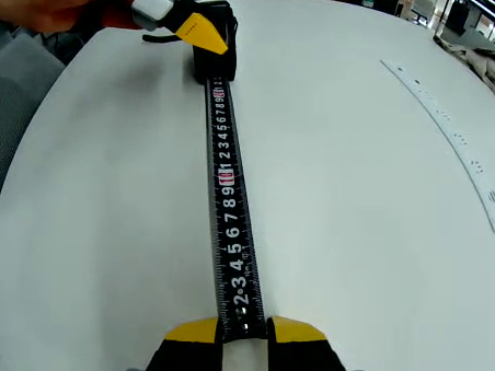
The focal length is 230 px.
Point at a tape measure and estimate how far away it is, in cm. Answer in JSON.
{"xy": [239, 299], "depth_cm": 11.4}
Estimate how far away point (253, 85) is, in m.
0.22
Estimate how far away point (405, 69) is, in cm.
26.5
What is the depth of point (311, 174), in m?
0.17
